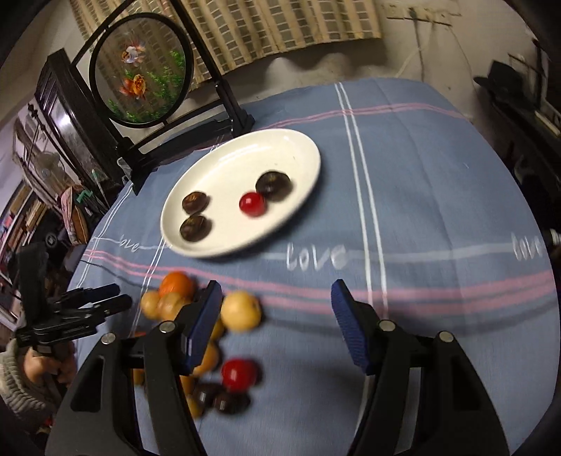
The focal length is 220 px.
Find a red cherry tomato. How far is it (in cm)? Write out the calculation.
Position in the image: (252, 203)
Edges: (239, 204), (265, 204)
Size in pixels = 265 - 239 = 26 px
Physical size ~ 3.2 cm
Depth = focal length * physical size / size in pixels = 220 * 3.2 / 26 = 27.1 cm
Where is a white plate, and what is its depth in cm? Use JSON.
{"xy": [228, 171], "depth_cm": 36.4}
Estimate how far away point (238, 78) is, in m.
0.87
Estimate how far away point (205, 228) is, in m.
0.29
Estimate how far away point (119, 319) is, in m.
0.26
